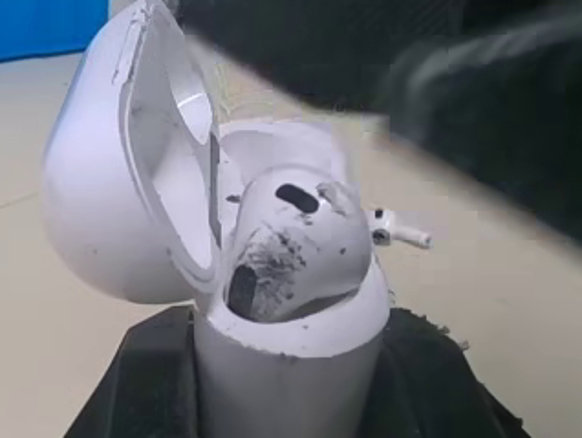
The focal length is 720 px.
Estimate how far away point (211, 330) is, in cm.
7.0
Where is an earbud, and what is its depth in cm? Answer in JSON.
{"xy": [301, 242], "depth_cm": 6.8}
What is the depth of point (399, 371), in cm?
7.0
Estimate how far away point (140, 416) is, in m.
0.07
